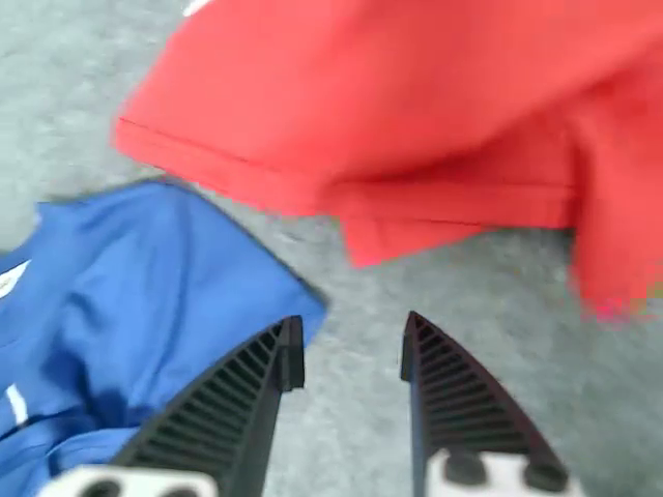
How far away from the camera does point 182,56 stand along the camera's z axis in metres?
0.223

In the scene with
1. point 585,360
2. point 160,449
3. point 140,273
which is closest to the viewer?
point 160,449

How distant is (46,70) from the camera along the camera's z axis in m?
0.254

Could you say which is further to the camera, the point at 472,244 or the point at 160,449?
the point at 472,244

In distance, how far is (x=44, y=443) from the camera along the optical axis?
215 millimetres

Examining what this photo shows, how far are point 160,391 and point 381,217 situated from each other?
13.9 centimetres

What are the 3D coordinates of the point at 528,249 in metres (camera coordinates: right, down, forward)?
(0.087, 0.000, 0.204)

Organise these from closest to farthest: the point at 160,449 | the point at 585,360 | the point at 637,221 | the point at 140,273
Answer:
the point at 160,449
the point at 637,221
the point at 585,360
the point at 140,273

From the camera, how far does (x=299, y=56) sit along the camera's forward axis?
206 millimetres

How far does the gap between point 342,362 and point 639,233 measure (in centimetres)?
13.4

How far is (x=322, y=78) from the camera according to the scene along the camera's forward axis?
203 millimetres

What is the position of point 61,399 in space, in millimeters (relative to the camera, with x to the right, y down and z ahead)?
(-128, 71, 223)

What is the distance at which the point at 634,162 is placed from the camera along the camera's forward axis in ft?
0.600

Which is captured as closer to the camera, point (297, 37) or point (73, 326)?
point (297, 37)

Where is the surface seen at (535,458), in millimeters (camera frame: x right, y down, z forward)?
(34, 35, 78)

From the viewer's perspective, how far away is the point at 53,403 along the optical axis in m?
0.221

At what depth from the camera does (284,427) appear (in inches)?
9.00

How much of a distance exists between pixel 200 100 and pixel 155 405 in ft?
0.494

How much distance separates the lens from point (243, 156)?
0.208 m

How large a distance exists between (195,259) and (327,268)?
0.213 ft

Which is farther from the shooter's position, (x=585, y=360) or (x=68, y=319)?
(x=68, y=319)

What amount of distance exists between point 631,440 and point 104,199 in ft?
0.873

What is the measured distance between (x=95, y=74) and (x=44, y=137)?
1.78 inches
